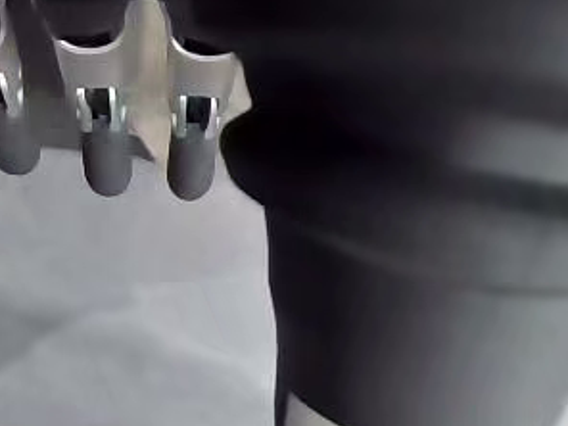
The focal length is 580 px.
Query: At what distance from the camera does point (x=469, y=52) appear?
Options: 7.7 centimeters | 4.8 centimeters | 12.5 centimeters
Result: 4.8 centimeters
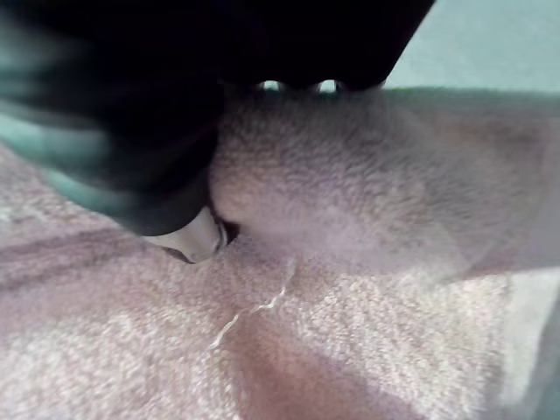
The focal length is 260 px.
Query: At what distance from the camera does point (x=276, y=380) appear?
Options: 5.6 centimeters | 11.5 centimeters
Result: 11.5 centimeters
